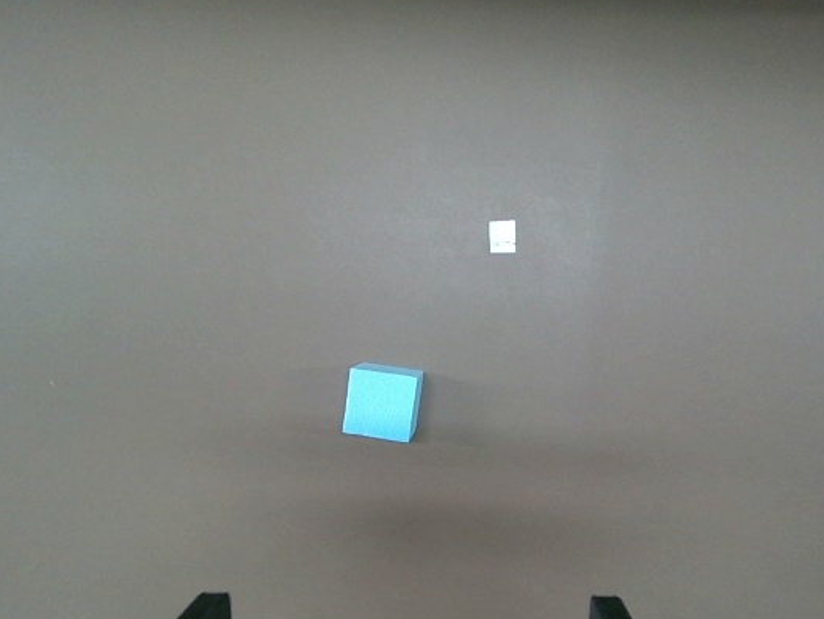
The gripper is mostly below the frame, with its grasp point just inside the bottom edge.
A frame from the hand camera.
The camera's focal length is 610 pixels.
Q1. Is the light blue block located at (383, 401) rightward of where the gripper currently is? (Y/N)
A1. N

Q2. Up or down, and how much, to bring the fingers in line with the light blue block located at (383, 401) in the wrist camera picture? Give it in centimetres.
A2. Should be 0.9 cm up.

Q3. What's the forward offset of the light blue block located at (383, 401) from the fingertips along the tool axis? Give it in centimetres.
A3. Estimated 37.4 cm.

